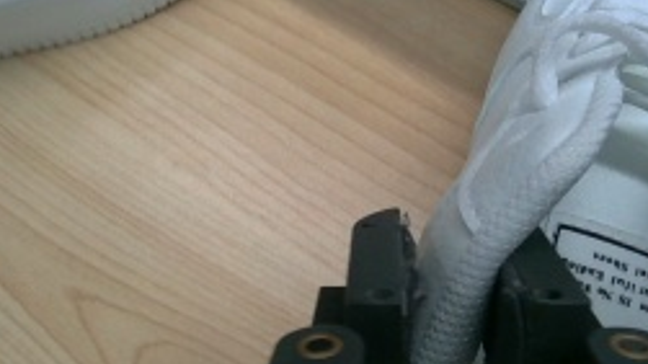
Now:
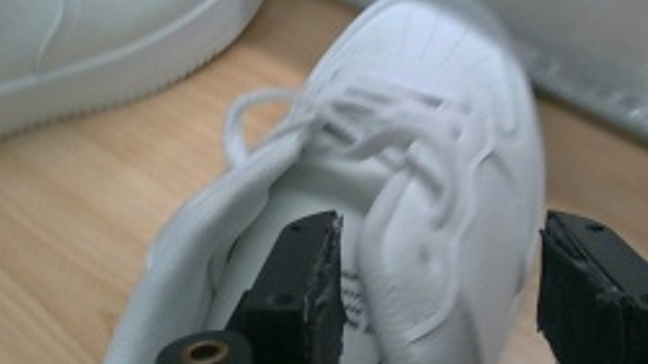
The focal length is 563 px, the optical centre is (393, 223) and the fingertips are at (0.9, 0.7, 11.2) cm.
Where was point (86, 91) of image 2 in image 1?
[43, 20]
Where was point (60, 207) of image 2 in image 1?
[17, 161]
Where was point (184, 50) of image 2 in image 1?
out of view
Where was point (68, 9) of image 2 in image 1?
out of view
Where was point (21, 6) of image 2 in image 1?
out of view
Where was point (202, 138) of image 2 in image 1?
[186, 82]
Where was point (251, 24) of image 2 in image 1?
out of view
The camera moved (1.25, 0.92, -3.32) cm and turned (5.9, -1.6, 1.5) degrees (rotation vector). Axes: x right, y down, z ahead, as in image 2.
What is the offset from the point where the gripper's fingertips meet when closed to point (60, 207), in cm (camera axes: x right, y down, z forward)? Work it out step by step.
Same point in image 1: (17, 161)
Lens distortion: small
With the camera's turn undone = (17, 161) rotated by (-5.9, 1.6, -1.5) degrees = (40, 229)
Disparity in y = 229 - 207 = 22 px
Pixels from centre = 229 - 223 = 6 px
Depth = (focal length × move down - pixels from centre × move ahead) / disparity = (563 × 0.92 - 6 × (-3.32)) / 22 = (517.96 - (-19.92)) / 22 = 537.88 / 22 = 24.4 cm
Right of the camera = (x - centre x) × depth / focal length = (60 - 393) × 24.4 / 563 = -14.4 cm
Down from the camera = (y - centre y) × depth / focal length = (207 - 223) × 24.4 / 563 = -0.7 cm
From the fingertips = (right, down, depth) - fingertips = (-14.4, -0.7, 24.4) - (0.9, 0.7, 11.2) = (-15.3, -1.4, 13.2) cm
Between the fingers? no
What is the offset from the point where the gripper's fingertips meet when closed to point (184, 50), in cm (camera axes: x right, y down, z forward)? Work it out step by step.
Same point in image 1: out of view, so can't triangulate
Depth ≈ 27.3 cm
Right of the camera = (x - centre x) × depth / focal length = (184 - 393) × 27.3 / 563 = -10.1 cm
Down from the camera = (y - centre y) × depth / focal length = (50 - 223) × 27.3 / 563 = -8.4 cm
From the fingertips = (right, down, depth) - fingertips = (-10.1, -8.4, 27.3) - (0.9, 0.7, 11.2) = (-11.0, -9.1, 16.1) cm
Between the fingers? no
